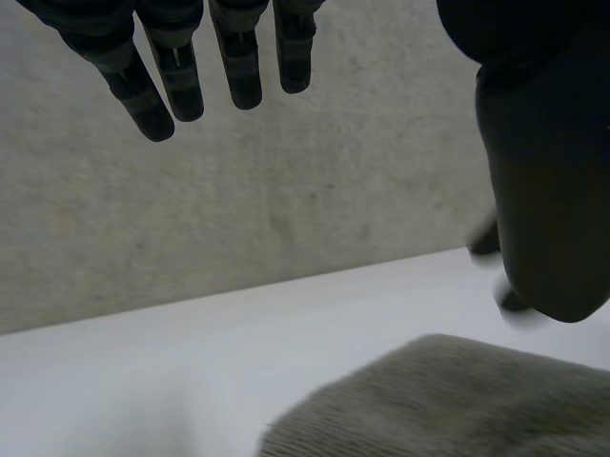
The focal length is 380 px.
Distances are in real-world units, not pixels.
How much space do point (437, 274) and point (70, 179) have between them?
60.3 cm

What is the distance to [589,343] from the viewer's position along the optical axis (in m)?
0.37

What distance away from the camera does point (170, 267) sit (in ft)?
1.99

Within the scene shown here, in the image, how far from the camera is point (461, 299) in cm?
52.3

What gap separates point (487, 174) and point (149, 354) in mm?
829

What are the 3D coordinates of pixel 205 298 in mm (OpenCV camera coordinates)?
(-168, 112, 626)

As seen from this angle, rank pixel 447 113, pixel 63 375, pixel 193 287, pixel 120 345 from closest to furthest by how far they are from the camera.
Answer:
pixel 63 375 → pixel 120 345 → pixel 193 287 → pixel 447 113

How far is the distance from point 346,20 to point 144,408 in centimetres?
70.3

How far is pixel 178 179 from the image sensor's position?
0.60 meters

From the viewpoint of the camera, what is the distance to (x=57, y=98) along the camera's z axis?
0.52 metres

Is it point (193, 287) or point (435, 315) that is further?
point (193, 287)

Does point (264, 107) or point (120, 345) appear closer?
point (120, 345)

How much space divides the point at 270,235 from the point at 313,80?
29.4cm

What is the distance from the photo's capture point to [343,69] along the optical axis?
707 millimetres

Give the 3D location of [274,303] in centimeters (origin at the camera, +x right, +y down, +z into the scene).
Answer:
(-4.7, 10.9, 57.0)

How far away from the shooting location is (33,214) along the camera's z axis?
520mm

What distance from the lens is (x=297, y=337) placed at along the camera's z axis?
440 mm

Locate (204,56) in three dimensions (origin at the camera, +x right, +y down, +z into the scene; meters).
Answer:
(-0.163, -0.281, 0.597)

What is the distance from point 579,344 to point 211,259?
0.51 meters

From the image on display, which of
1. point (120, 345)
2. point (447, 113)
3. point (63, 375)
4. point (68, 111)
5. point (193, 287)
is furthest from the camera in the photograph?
point (447, 113)

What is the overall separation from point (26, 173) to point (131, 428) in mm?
405

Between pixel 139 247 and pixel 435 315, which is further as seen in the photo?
pixel 139 247

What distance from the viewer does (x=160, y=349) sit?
435 millimetres
